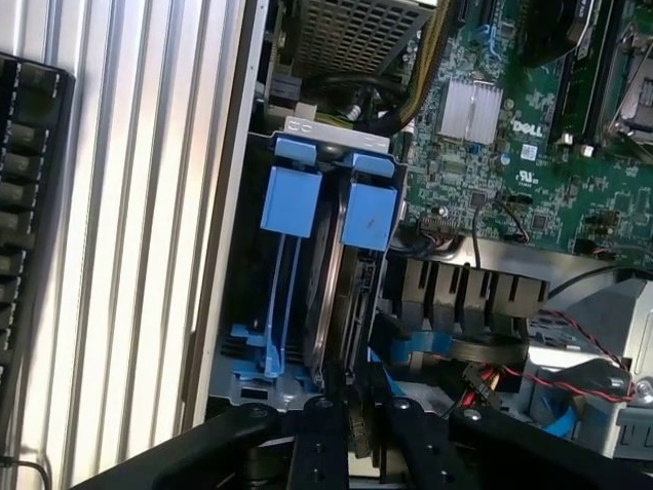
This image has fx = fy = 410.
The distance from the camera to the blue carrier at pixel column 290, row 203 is 16.7 centimetres.
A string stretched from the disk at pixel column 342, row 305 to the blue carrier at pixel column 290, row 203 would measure 5.2 centimetres.
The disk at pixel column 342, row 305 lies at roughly 18.2 centimetres from the camera.
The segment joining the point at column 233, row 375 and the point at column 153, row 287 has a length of 16.1 centimetres.
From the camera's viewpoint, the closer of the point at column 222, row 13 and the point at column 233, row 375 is the point at column 233, row 375.
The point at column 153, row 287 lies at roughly 32.3 centimetres from the camera.
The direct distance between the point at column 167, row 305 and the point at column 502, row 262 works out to 28.4 centimetres.
